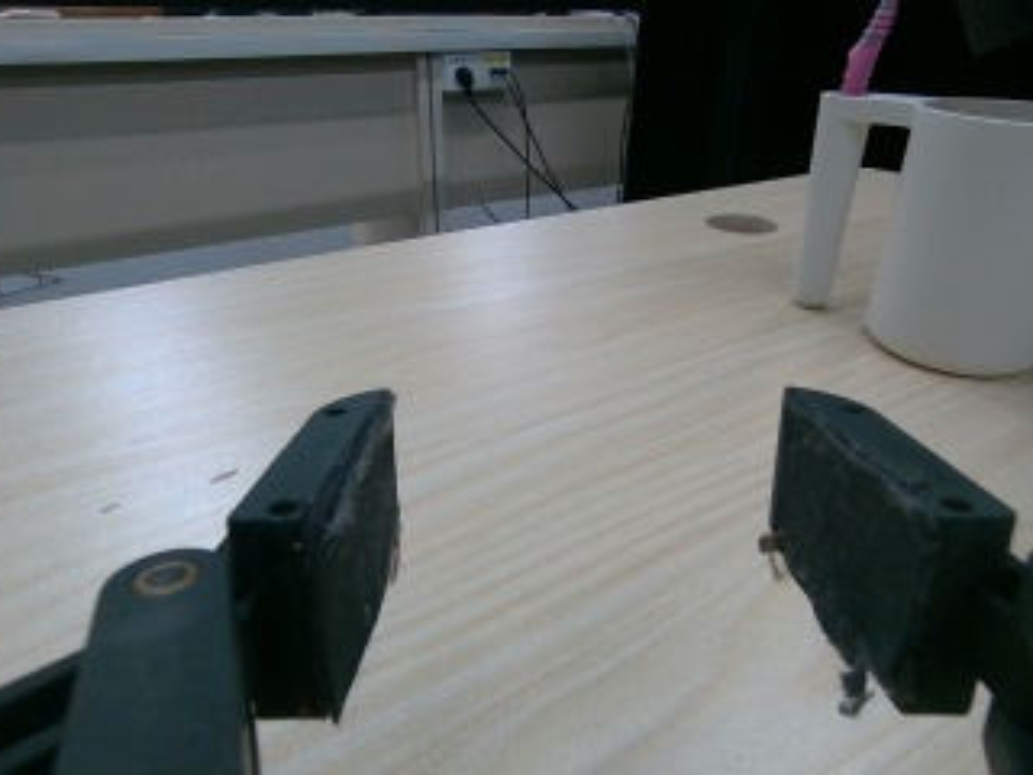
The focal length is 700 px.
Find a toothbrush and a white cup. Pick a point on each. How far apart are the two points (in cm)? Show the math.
Toothbrush: pixel (863, 56), depth ≈ 29.4 cm
White cup: pixel (1018, 169), depth ≈ 24.0 cm
Offset across the image ≈ 7.0 cm
Depth offset = 29.4 − 24.0 = 5.4 cm
Total distance = √(offset across the image² + depth offset²) = √(7.0² + 5.4²) = 8.8 cm
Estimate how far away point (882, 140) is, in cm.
115.8
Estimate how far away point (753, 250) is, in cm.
42.9
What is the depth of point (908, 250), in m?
0.28
